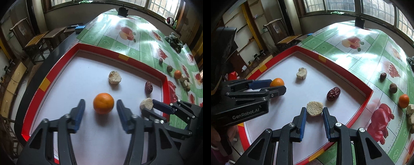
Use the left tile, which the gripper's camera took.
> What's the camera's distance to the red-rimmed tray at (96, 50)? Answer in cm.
19.1 cm.
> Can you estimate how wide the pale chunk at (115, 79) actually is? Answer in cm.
2.6 cm.
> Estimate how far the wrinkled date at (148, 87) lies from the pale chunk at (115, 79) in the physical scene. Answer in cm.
8.1 cm.
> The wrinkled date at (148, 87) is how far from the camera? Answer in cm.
15.0 cm.
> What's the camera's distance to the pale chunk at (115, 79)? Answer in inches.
6.0 in.
